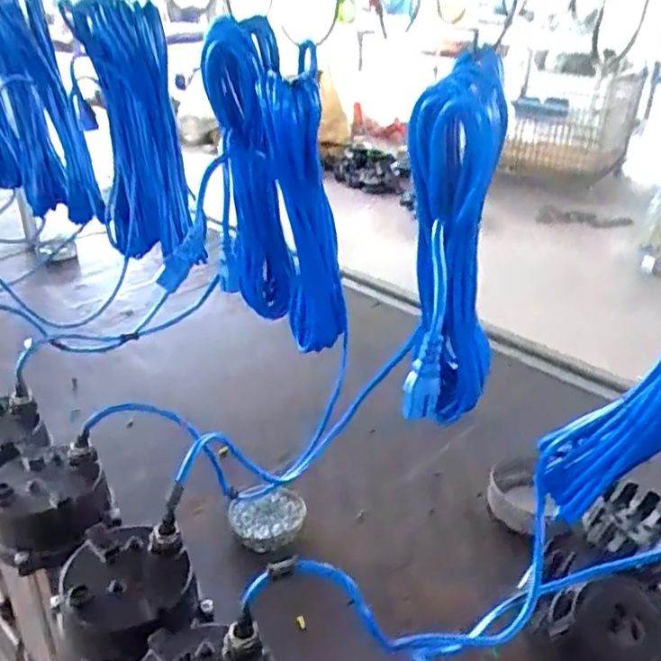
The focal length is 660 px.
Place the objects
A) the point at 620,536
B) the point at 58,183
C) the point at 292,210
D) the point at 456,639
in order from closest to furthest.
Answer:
the point at 456,639
the point at 292,210
the point at 620,536
the point at 58,183

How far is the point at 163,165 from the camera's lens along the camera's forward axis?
91.2cm

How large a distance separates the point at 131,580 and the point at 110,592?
0.019 metres

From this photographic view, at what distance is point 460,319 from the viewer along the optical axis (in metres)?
0.630

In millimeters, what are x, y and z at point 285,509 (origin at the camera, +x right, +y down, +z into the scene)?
(-64, 257, 957)

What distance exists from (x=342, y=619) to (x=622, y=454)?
421 millimetres

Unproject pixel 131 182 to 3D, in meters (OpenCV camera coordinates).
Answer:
(-0.301, -0.224, 1.006)

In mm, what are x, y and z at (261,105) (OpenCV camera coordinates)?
(-66, -216, 639)

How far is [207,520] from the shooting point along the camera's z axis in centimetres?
96.2

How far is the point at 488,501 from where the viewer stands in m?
1.011

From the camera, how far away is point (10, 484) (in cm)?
66.5

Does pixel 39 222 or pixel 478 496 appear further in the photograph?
pixel 39 222

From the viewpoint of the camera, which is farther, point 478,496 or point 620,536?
point 478,496

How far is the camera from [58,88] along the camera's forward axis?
0.840 m

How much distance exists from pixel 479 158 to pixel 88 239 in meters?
1.430

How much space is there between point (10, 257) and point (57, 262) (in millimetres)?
107

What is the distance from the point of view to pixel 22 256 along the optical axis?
157.2cm

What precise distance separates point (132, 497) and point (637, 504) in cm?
73.1

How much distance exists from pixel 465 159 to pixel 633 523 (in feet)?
2.084

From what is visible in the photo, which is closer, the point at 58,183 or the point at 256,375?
the point at 58,183

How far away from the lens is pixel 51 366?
4.211 ft

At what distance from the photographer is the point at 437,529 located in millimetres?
982

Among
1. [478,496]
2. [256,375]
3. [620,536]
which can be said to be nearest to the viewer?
[620,536]
